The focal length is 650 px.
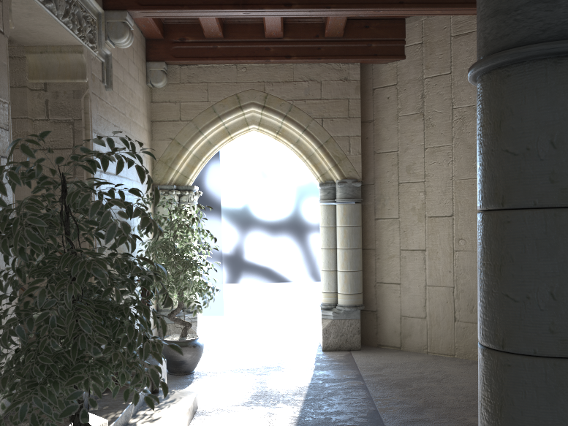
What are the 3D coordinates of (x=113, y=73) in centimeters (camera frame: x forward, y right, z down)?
(532, -135, -110)

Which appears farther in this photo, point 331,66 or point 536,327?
point 331,66

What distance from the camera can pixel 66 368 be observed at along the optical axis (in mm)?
2253

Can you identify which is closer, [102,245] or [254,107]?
[102,245]

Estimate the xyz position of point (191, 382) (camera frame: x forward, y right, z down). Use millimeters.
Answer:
(5356, -771, 1417)

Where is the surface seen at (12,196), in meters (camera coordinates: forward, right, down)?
(3.29, -1.35, -0.08)

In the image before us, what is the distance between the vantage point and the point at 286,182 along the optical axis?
28.0 feet

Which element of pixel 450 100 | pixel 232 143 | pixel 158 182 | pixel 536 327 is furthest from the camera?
pixel 232 143

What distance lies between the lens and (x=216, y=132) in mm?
6790

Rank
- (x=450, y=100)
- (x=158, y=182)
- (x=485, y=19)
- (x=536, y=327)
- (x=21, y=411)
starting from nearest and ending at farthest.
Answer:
1. (x=536, y=327)
2. (x=485, y=19)
3. (x=21, y=411)
4. (x=450, y=100)
5. (x=158, y=182)

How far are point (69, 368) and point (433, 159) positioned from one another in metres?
4.74

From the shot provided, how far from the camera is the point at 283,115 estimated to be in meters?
6.68

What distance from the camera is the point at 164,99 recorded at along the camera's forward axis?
21.9 ft

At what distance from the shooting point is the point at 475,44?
6.00 meters

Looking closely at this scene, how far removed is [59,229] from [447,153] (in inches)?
182

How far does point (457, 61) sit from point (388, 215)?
1638 millimetres

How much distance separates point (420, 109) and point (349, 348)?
8.22 feet

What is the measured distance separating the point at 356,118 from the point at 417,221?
122 cm

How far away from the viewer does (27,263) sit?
7.27 feet

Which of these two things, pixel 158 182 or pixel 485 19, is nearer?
pixel 485 19

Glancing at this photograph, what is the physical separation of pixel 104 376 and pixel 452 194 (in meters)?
4.46

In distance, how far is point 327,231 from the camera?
6783mm

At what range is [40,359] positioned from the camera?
2.10 metres
